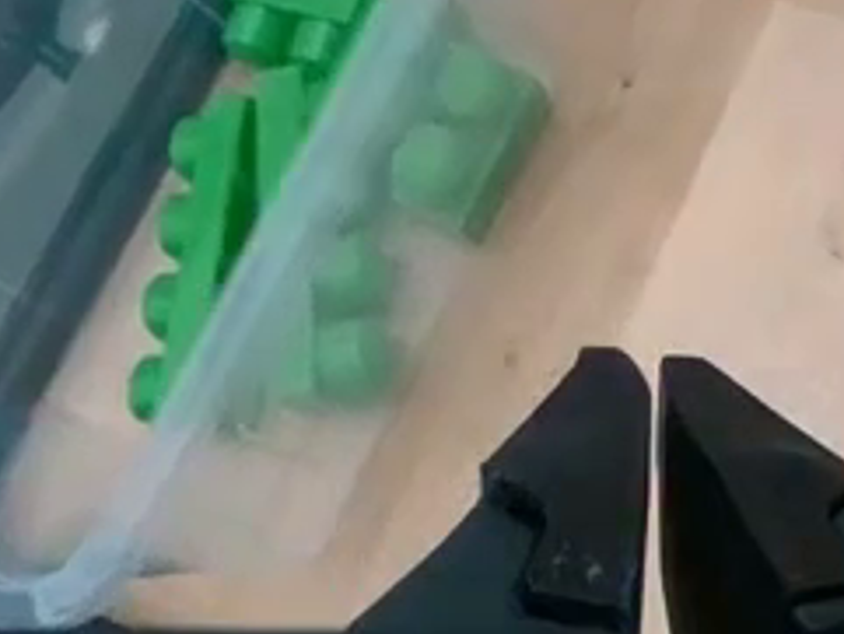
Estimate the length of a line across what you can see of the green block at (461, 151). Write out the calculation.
Actual span: about 5.9 cm
Edges: (427, 218), (506, 65)
Span in the image = sqrt((506 - 427)^2 + (218 - 65)^2) = 172 px
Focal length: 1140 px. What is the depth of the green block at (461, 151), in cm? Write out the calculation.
Depth = focal length * actual span / span in the image = 1140 * 5.9 / 172 = 39.1 cm
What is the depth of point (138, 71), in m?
0.463
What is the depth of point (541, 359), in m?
0.404
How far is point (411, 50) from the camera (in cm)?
29.1
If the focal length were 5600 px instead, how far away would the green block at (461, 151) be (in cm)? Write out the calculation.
Depth = focal length * actual span / span in the image = 5600 * 5.9 / 172 = 192.1 cm
